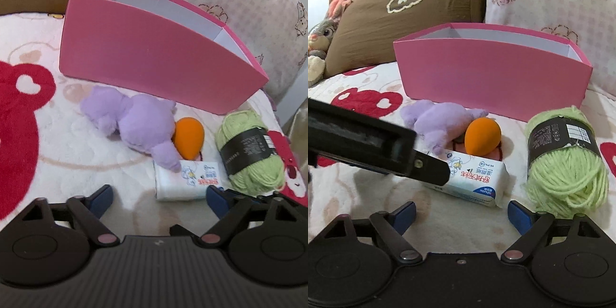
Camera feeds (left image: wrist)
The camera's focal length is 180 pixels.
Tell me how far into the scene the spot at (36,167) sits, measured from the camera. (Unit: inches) 5.2 in or so.
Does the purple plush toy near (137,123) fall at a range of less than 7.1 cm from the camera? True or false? False
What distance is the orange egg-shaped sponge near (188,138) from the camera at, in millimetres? 192 mm from the camera.
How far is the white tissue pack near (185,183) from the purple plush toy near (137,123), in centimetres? ~7.5 cm
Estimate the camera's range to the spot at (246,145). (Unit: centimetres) 18.8 cm or so.
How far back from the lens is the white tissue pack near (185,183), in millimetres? 171 mm from the camera.
